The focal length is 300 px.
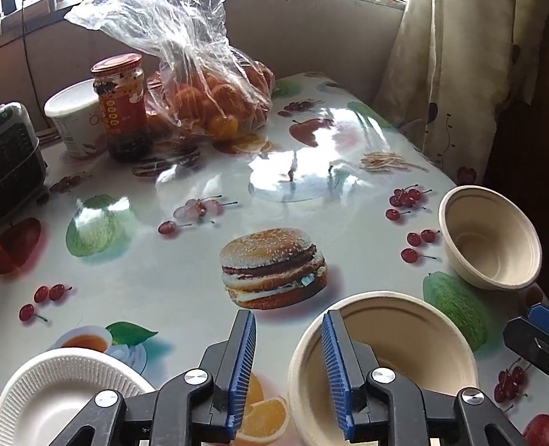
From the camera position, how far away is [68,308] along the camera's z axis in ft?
0.71

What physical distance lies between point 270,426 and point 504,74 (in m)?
0.63

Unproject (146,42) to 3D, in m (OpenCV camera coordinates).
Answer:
(-0.175, -0.248, 0.328)

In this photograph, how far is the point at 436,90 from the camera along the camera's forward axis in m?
0.46

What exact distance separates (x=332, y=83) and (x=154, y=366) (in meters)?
0.56

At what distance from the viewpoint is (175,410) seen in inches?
2.41

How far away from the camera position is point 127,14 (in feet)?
0.99

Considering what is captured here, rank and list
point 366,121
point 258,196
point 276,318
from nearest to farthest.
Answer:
1. point 276,318
2. point 258,196
3. point 366,121

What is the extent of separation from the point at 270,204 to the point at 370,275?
0.13 meters

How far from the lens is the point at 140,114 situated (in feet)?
1.10

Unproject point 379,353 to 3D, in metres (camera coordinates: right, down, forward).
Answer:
(0.079, 0.098, 0.202)

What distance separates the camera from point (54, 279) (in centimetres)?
23.3

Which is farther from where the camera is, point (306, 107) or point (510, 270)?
point (306, 107)

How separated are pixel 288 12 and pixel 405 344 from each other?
62.6 centimetres

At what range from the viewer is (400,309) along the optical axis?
192mm

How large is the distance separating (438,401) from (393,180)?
33.4 centimetres

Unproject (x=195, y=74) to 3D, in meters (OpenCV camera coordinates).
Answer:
(-0.107, -0.200, 0.358)

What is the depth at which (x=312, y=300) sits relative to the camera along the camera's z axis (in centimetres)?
24.4

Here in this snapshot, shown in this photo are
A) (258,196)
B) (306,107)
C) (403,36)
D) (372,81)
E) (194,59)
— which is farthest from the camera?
(372,81)

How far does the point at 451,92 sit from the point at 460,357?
0.48 meters

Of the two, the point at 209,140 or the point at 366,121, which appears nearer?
the point at 209,140

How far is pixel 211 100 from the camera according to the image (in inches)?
14.33

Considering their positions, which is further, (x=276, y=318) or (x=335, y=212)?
(x=335, y=212)
